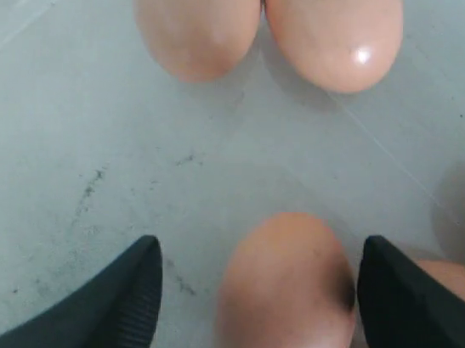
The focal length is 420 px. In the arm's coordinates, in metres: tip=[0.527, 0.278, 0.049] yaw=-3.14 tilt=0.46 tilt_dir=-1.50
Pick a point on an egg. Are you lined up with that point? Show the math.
Egg: at (288, 291)
Where the gripper would land: (263, 264)
Gap right in the image ≈ 0.006 m
Gap up in the image ≈ -0.005 m
Image right, in the arm's axes = (cos(yaw), sin(yaw)) = (cos(-3.14), sin(-3.14)) = (-1.000, -0.002)
Image up, in the arm's axes = (-sin(yaw), cos(yaw)) = (0.002, -1.000)
Move = gap right · image right + gap up · image up = 0.006 · (-1.000, -0.002) + (-0.005) · (0.002, -1.000) = (-0.006, 0.005) m
Goal = tip + move = (0.527, 0.278) + (-0.006, 0.005) = (0.521, 0.283) m
Distance to move = √((-0.006)² + 0.005²) = 0.008 m
Lined up (within 0.02 m)? 0.008 < 0.02, so yes
